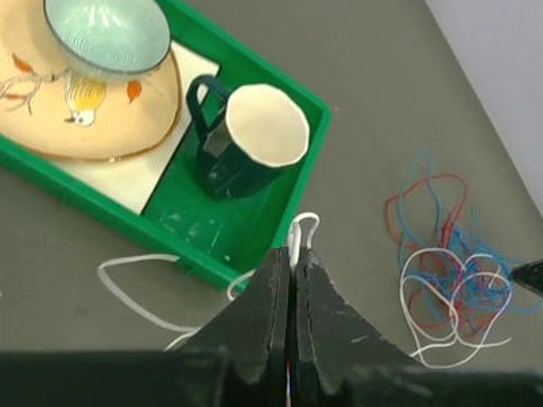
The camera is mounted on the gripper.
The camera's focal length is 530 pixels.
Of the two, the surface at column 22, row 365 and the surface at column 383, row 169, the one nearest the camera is the surface at column 22, row 365.
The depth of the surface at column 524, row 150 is 86.0 centimeters.
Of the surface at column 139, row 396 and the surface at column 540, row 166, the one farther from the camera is the surface at column 540, row 166.
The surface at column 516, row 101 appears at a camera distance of 85.1 centimeters.
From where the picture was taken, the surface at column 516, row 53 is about 83.5 centimeters away.
